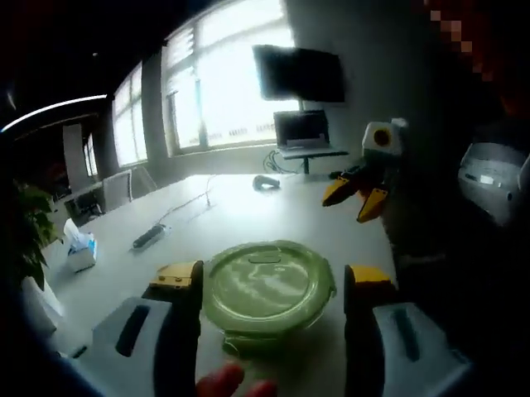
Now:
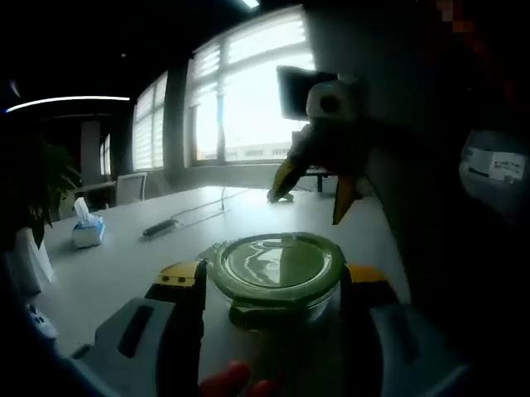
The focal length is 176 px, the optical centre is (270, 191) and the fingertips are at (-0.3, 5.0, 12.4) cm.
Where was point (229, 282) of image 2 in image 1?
[220, 313]
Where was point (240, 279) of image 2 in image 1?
[230, 309]
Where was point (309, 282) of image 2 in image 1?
[297, 307]
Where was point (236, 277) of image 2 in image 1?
[226, 308]
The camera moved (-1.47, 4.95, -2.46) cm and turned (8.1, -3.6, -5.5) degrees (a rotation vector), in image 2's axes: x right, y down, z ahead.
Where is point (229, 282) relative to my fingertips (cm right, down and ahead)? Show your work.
In image 1: (220, 313)
Lens distortion: too large to triangulate
Depth by eye ≈ 15.2 cm
Right of the camera ≈ -3.9 cm
Down from the camera ≈ 8.9 cm
Offset = (right, down, depth) - fingertips = (-3.9, 8.9, 15.2) - (-0.3, 5.0, 12.4) = (-3.6, 3.9, 2.8) cm
Between the fingers? no
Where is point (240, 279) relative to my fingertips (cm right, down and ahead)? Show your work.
In image 1: (230, 309)
Lens distortion: too large to triangulate
Depth by eye ≈ 16.0 cm
Right of the camera ≈ -3.0 cm
Down from the camera ≈ 8.8 cm
Offset = (right, down, depth) - fingertips = (-3.0, 8.8, 16.0) - (-0.3, 5.0, 12.4) = (-2.7, 3.8, 3.6) cm
Between the fingers? no
